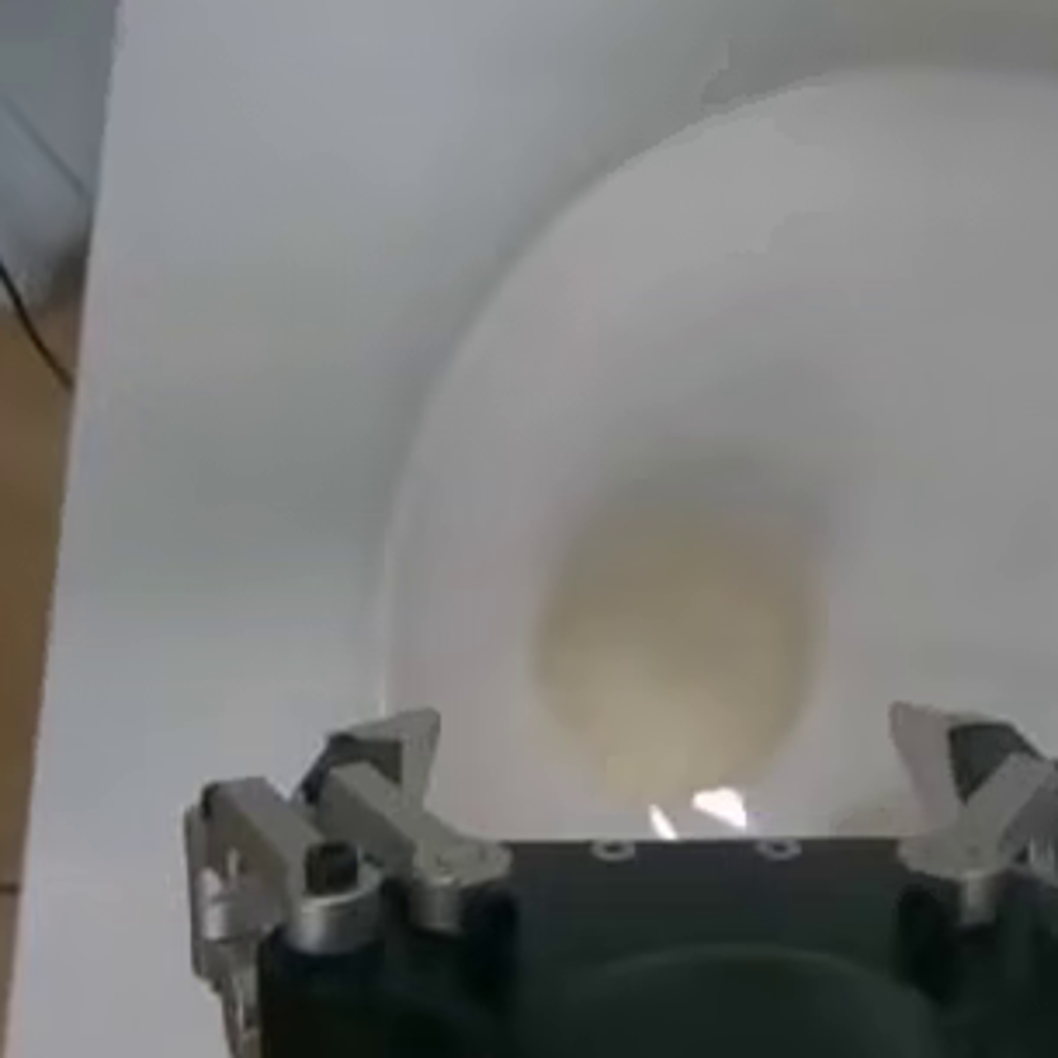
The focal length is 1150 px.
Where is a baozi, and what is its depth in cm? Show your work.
Position in the image: (678, 643)
Edges: (627, 796), (722, 513)
Size in the image = √((722 - 627)² + (796 - 513)²) = 299 px
Real size ≈ 8.5 cm
Depth = focal length · real size / size in the image = 1150 · 8.5 / 299 = 32.7 cm
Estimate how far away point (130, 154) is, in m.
0.318
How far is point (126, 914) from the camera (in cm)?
32.2
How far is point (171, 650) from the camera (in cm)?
32.1
